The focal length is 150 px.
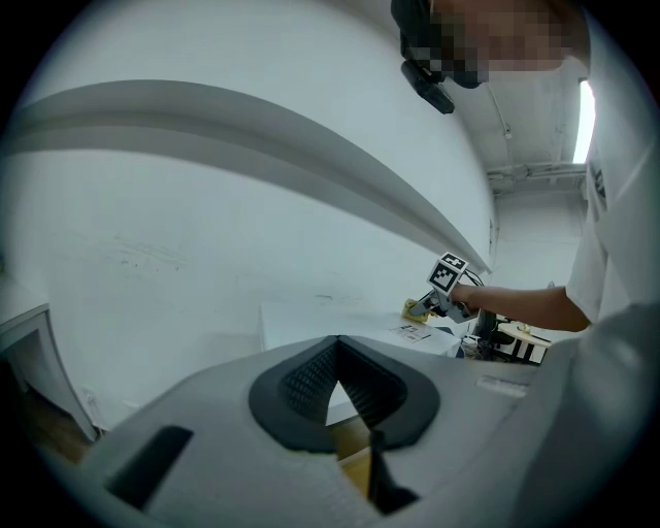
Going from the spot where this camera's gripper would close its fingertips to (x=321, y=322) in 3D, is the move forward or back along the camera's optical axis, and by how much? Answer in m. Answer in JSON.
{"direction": "forward", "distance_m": 0.197}

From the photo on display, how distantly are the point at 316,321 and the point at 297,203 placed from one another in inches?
15.34

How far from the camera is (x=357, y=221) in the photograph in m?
0.636

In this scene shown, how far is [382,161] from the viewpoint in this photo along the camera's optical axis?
0.468 meters

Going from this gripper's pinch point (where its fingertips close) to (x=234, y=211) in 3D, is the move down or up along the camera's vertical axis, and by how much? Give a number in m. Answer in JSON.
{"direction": "up", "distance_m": 0.208}

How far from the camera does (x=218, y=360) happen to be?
0.399 metres

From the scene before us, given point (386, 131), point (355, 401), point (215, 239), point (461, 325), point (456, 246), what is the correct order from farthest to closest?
point (461, 325) → point (456, 246) → point (386, 131) → point (215, 239) → point (355, 401)

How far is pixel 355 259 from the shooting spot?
2.111 ft

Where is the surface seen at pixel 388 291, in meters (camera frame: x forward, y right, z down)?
(0.766, 0.287, 0.146)

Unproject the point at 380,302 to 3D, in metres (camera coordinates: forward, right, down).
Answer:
(0.740, 0.236, 0.197)

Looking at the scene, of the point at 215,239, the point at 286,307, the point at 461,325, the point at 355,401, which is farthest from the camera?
the point at 461,325

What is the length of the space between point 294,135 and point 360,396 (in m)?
0.603

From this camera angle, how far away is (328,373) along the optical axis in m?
0.091

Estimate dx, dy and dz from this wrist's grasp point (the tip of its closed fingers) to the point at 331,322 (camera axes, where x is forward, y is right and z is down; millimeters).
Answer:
(205, -10, 72)

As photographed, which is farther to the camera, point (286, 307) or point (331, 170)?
point (331, 170)

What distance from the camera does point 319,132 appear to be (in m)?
0.381

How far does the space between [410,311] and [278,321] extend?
35.3 cm

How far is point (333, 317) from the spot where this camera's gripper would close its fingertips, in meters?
0.249

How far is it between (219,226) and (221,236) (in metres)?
0.031

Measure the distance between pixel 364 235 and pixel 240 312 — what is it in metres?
0.557

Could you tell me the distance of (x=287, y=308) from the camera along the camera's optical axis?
1.130ft

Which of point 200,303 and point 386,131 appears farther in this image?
point 386,131

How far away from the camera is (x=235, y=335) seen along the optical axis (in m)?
0.429

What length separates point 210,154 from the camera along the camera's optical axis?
350mm

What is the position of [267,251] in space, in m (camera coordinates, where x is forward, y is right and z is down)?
(0.471, -0.205, -0.038)

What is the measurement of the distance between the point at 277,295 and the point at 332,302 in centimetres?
21.8
